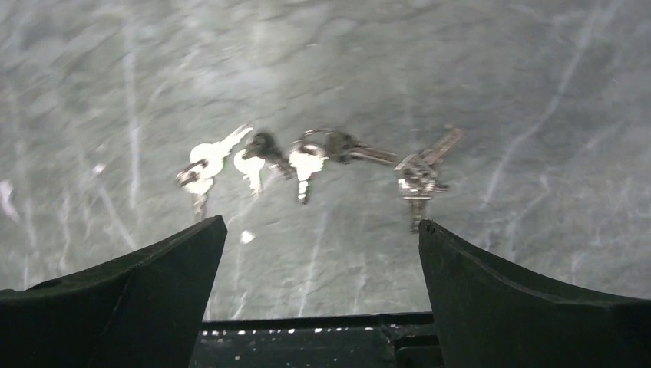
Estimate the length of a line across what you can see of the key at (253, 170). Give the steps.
Real size ≈ 1.7 cm
Endpoints: (243, 176), (265, 163)
Size in the image = sqrt((265 - 243)^2 + (176 - 163)^2) = 26 px
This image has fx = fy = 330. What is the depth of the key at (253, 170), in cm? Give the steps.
Distance = focal length * real size / size in the image = 330 * 1.7 / 26 = 21.6 cm
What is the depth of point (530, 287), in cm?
7.1
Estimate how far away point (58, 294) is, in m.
0.06
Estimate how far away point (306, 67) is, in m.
0.18
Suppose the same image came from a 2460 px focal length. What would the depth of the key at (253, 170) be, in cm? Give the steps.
Distance = focal length * real size / size in the image = 2460 * 1.7 / 26 = 160.8 cm
